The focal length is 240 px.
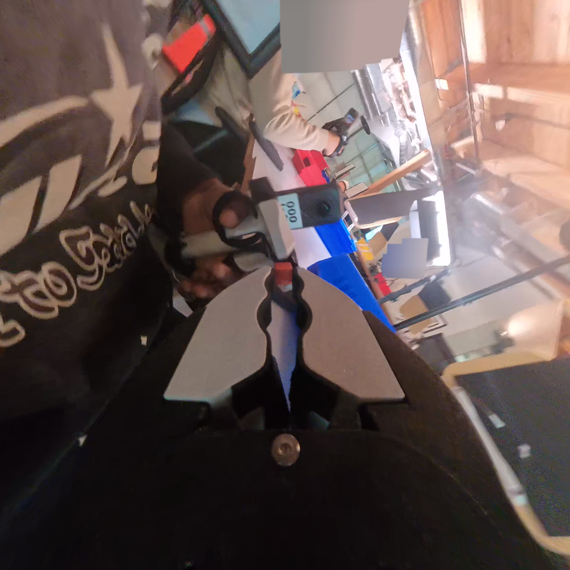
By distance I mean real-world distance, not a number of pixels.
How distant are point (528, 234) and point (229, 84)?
4112mm

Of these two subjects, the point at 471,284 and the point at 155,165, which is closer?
the point at 155,165

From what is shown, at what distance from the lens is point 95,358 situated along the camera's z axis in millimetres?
136

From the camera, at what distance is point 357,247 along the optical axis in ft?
10.391

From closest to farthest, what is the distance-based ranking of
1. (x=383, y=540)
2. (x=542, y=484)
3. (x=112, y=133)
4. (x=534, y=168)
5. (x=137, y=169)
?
(x=383, y=540) < (x=112, y=133) < (x=137, y=169) < (x=542, y=484) < (x=534, y=168)

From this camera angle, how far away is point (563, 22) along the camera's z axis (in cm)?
238.1

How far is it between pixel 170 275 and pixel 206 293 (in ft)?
0.152

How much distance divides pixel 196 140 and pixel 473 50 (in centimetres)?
504.0

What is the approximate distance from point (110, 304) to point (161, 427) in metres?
0.136

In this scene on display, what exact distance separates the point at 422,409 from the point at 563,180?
15.962ft

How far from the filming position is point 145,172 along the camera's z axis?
20.0cm

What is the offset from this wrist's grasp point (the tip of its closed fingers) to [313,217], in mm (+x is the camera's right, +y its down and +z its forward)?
(32, -69, 127)

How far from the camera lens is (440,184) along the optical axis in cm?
481.6

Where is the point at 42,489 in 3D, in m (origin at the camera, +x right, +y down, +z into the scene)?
(-0.105, 0.089, 0.104)

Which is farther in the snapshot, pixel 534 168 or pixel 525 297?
pixel 525 297

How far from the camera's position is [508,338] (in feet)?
14.543

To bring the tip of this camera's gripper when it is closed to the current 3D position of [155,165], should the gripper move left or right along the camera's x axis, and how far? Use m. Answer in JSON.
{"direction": "left", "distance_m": 0.111}

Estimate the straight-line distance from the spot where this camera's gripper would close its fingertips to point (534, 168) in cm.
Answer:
511.3

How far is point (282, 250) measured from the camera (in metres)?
0.143

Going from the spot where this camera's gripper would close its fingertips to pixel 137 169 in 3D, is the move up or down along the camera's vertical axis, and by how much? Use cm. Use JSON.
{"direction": "up", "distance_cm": 8.5}

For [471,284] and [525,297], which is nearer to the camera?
[525,297]

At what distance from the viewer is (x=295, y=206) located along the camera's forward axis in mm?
269

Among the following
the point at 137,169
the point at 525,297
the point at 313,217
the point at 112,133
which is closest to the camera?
the point at 112,133

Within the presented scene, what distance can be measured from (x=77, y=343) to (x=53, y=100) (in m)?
0.112

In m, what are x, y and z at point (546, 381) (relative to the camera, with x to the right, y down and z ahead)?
(0.594, 0.219, 0.543)

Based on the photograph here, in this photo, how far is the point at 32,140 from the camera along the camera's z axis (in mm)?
85

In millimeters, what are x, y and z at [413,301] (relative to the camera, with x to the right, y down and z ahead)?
(1199, 154, 2239)
